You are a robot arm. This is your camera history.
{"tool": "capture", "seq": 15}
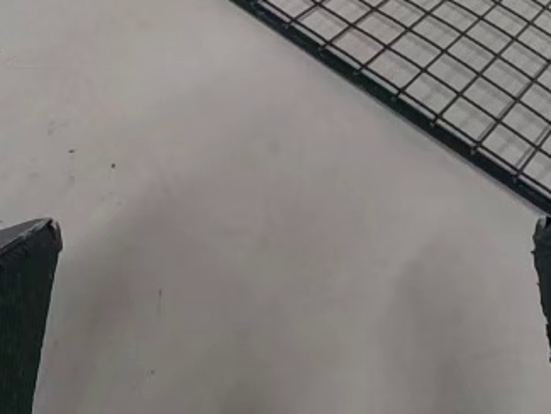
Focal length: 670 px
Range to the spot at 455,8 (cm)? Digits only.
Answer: 21.3
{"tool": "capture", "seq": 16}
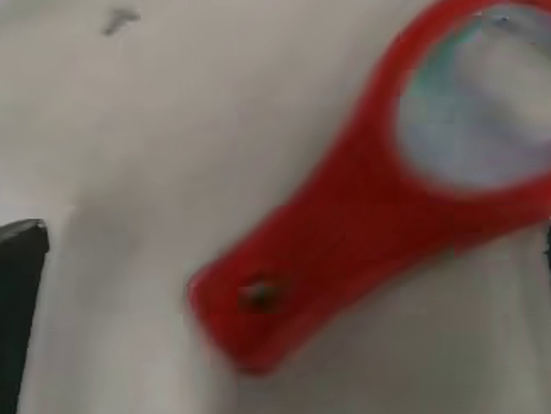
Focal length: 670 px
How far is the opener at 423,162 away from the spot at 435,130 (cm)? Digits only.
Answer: 0.7
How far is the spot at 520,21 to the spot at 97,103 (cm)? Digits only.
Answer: 8.1
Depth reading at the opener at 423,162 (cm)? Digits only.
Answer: 11.4
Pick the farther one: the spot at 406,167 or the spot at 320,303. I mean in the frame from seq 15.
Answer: spot at 406,167
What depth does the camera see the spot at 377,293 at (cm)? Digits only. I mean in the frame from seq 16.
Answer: 10.9
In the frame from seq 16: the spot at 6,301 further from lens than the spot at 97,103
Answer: No.
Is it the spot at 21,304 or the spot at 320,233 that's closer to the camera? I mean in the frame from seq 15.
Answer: spot at 21,304
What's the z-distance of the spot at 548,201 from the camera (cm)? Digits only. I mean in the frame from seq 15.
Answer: 17.2
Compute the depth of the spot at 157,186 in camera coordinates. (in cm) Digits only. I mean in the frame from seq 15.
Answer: 14.4
